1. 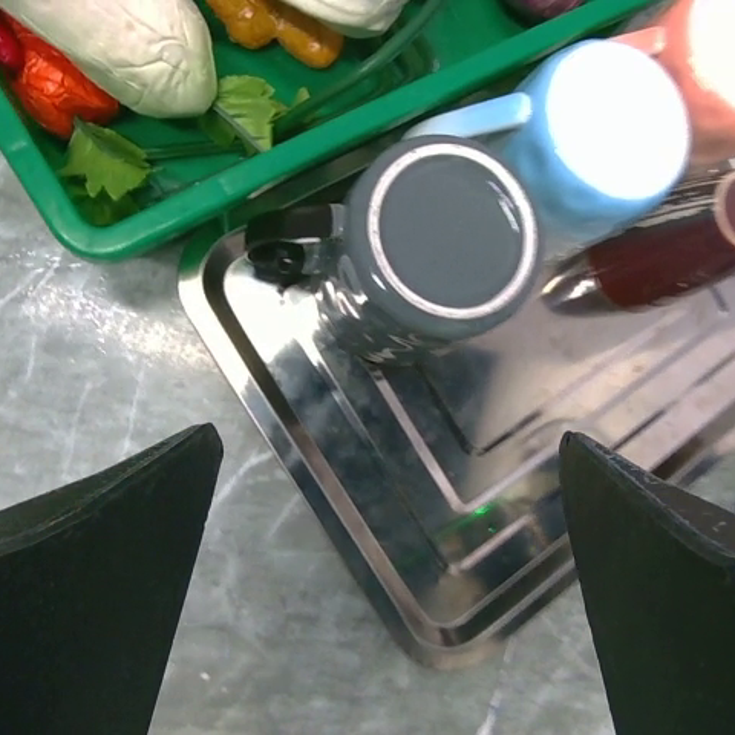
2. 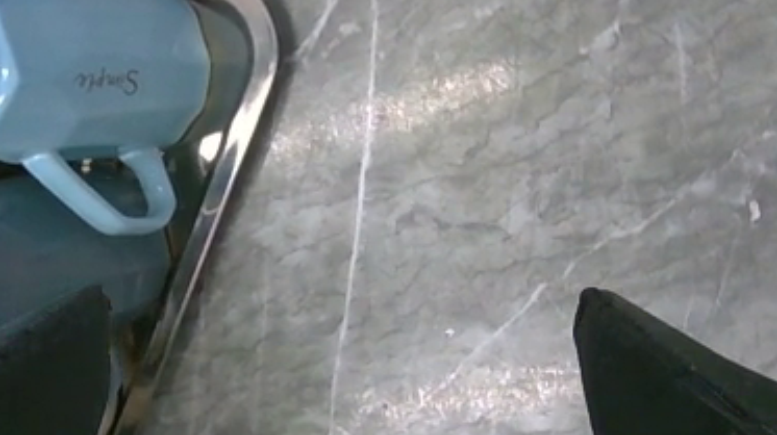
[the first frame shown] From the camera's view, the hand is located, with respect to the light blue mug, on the left.
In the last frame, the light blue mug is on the left.
